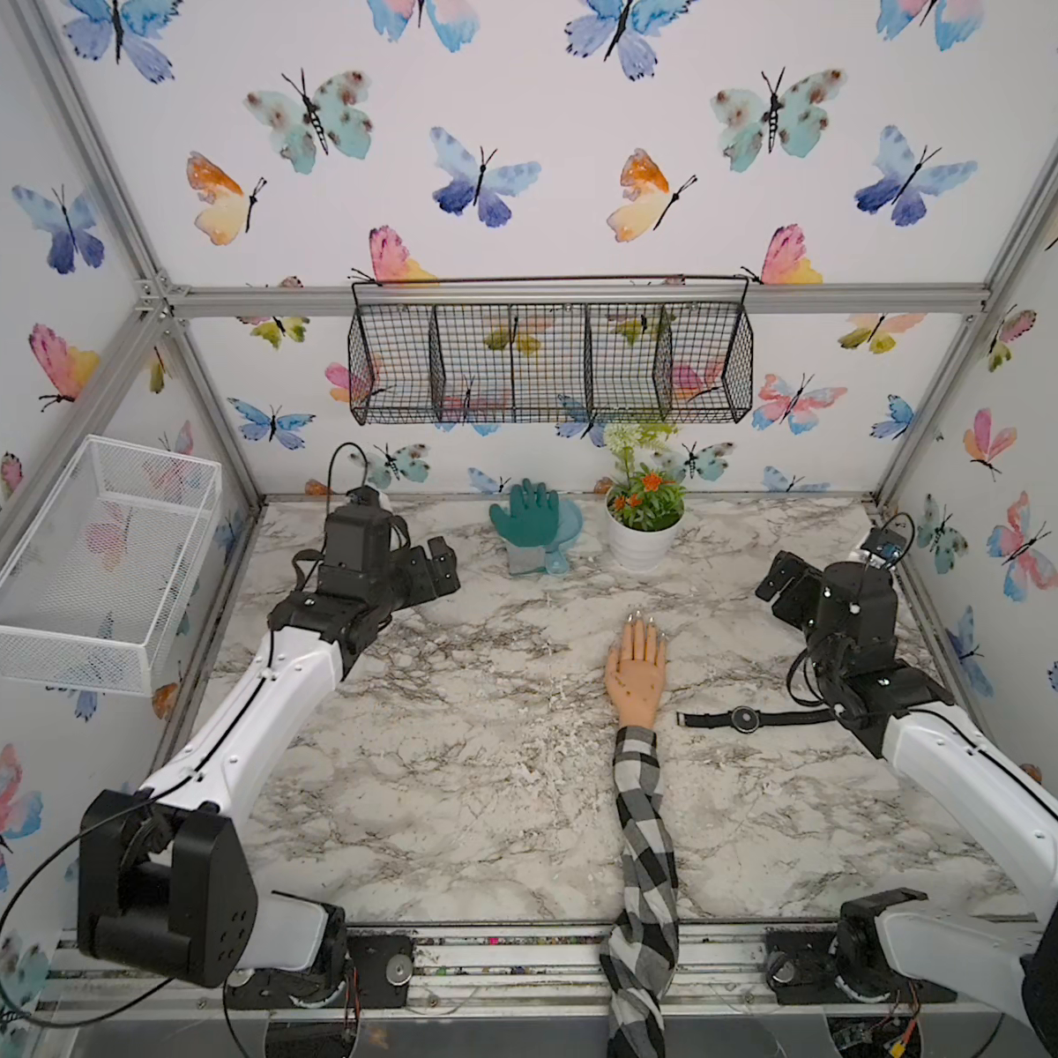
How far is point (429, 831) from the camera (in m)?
0.857
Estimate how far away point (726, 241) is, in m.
0.918
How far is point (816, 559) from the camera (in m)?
1.149
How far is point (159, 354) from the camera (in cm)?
99.0
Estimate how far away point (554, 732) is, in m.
0.941
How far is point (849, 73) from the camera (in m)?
0.767
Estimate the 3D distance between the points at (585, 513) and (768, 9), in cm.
72.8
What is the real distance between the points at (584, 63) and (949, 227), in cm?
53.3
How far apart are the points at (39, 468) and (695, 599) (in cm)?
89.5
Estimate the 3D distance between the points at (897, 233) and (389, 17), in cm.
68.9
